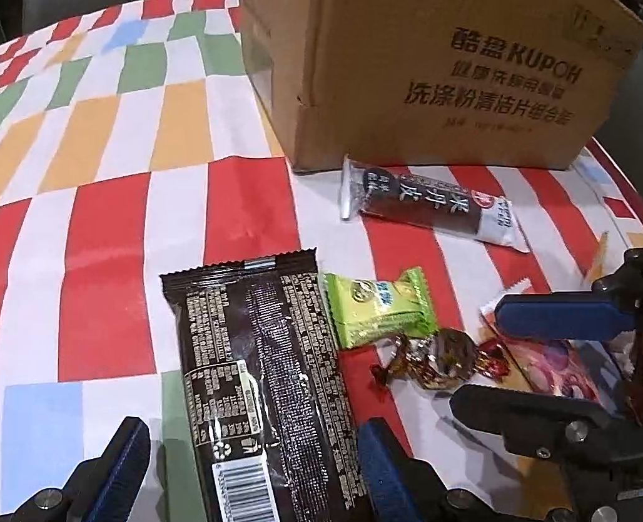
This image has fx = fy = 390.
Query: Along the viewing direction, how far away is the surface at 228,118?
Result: around 22.9 cm
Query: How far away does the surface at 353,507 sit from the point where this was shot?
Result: around 9.8 cm
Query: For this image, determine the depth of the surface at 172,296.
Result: around 13.6 cm
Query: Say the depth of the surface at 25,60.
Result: around 31.3 cm
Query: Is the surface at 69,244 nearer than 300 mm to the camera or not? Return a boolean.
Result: true
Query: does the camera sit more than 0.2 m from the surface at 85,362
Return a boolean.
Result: false
